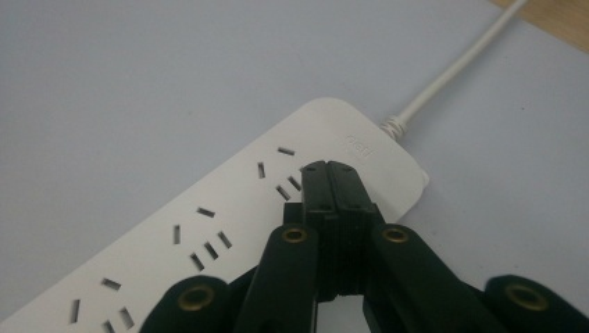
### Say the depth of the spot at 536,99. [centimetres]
17.8 cm

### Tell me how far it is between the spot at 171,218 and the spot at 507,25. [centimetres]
24.2 cm

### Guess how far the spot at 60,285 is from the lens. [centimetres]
11.2 cm

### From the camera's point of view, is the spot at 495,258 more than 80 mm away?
Yep

